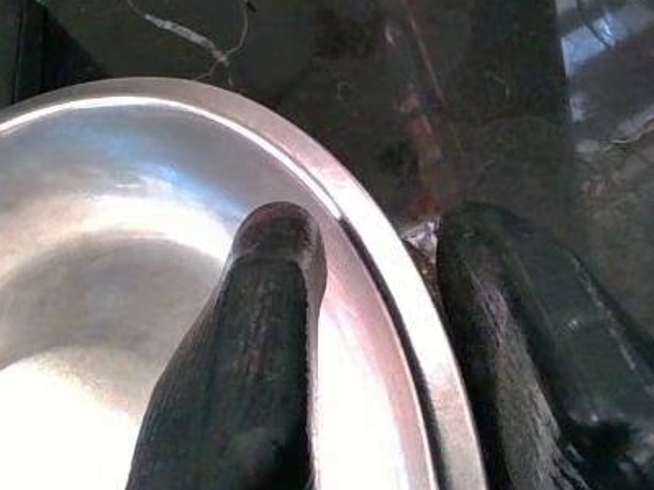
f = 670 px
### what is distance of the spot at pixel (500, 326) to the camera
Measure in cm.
7.3cm

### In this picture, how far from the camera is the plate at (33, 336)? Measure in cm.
16.2cm

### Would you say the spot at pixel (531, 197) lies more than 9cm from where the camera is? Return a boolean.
true

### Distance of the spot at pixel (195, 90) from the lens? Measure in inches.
5.4in

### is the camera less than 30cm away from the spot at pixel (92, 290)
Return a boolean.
true

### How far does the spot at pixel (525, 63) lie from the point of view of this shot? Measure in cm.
15.3cm

